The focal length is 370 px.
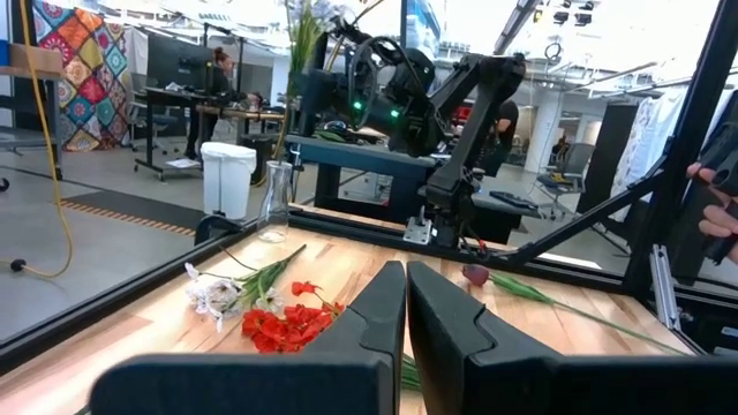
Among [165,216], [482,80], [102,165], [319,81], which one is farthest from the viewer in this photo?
[102,165]

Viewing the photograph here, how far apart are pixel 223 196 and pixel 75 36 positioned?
3240 millimetres

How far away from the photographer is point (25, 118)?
358.7cm

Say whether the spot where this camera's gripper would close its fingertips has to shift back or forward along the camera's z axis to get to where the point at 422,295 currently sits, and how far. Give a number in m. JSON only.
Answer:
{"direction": "back", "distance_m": 0.026}

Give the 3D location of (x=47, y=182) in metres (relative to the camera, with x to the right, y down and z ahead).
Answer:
(-2.906, -0.253, 3.308)

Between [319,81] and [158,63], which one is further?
[158,63]

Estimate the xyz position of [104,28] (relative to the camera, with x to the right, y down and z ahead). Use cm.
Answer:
(-338.8, -231.0, 466.9)

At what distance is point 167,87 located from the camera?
12.587ft

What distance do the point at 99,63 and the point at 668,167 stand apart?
19.563 feet

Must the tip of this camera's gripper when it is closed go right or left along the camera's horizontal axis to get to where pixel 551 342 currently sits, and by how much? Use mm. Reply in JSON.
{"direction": "right", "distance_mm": 228}

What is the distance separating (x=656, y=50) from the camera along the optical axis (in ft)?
13.34

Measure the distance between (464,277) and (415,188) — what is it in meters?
0.46

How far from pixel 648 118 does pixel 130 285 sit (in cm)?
428.3

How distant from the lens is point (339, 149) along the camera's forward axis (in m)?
1.09

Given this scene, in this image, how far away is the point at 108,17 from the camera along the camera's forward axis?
473.1 cm

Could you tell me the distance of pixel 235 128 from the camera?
4764 mm

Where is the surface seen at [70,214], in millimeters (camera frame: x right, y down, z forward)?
(-2211, 30, 2710)

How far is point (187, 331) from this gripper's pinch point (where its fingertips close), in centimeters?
37.3

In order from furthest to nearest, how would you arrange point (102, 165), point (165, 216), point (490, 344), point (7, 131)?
point (102, 165), point (7, 131), point (165, 216), point (490, 344)

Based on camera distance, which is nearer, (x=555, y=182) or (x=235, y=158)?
(x=235, y=158)

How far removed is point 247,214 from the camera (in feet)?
10.91

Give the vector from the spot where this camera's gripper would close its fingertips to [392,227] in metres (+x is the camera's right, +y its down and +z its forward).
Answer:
(0.035, 0.018, 0.716)

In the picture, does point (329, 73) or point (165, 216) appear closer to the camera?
point (329, 73)

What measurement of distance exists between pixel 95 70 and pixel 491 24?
190.72 inches

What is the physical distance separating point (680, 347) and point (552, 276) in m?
0.21

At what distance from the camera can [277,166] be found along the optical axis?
2.179 feet

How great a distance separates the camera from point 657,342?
0.53 m
